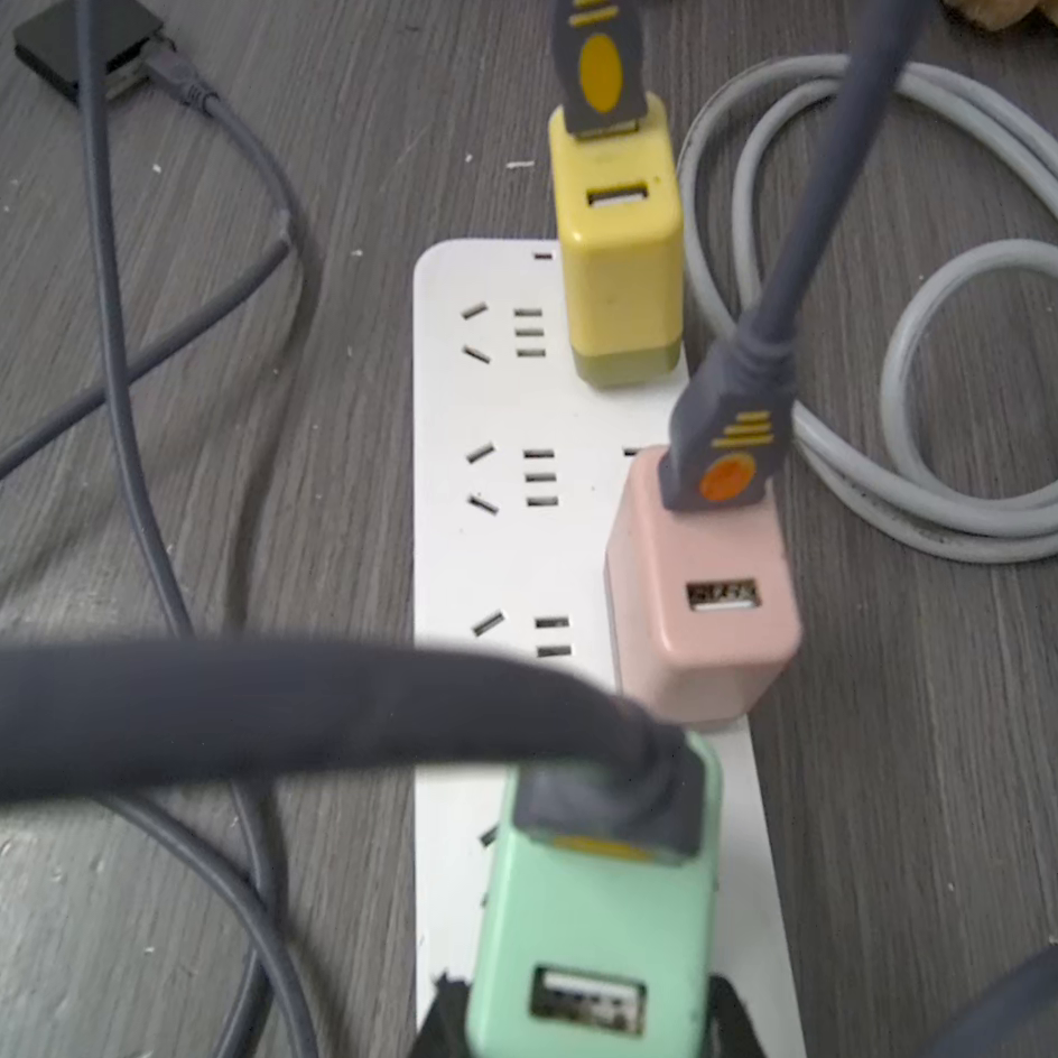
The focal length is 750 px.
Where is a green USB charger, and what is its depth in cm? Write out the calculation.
Location: (631, 1047)
Edges: (486, 906), (711, 939)
Size in pixels = √((711 − 486)² + (939 − 906)²) = 227 px
Real size ≈ 2.3 cm
Distance from the camera = focal length × real size ÷ size in pixels = 750 × 2.3 ÷ 227 = 7.6 cm
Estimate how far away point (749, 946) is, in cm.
15.5
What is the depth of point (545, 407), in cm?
19.7
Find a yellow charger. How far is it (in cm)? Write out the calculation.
Location: (616, 188)
Edges: (559, 248), (682, 235)
Size in pixels = √((682 − 559)² + (248 − 235)²) = 124 px
Real size ≈ 2.6 cm
Distance from the camera = focal length × real size ÷ size in pixels = 750 × 2.6 ÷ 124 = 15.7 cm
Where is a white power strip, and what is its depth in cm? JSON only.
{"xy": [527, 441], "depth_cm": 19.2}
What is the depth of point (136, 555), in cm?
19.4
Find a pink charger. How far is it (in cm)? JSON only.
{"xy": [698, 575], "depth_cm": 13.3}
